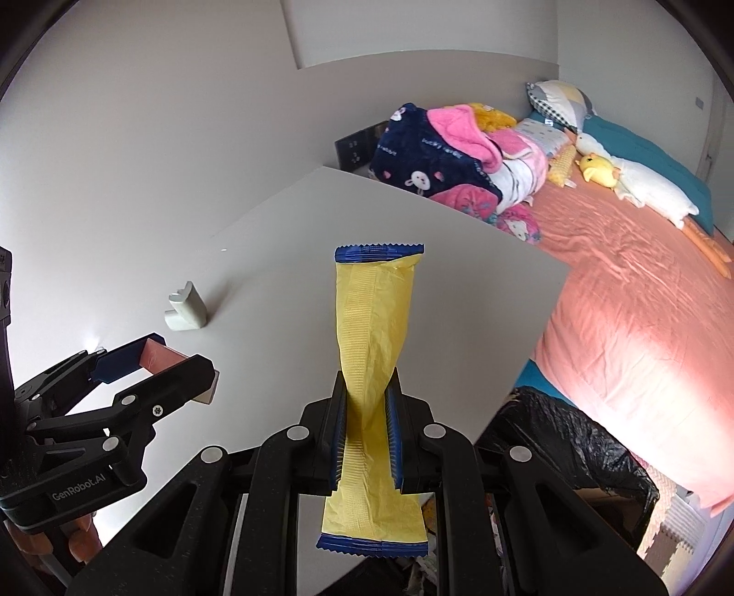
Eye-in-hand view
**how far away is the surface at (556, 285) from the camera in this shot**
The camera is 27.7 cm from the surface at (556, 285).

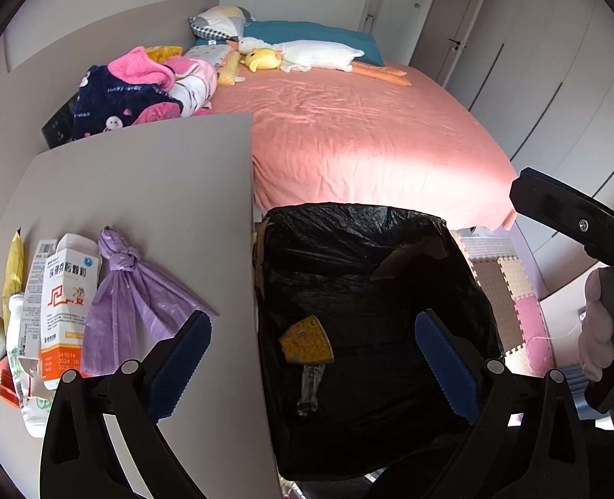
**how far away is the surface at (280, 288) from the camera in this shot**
The camera is 45.2 cm from the surface at (280, 288).

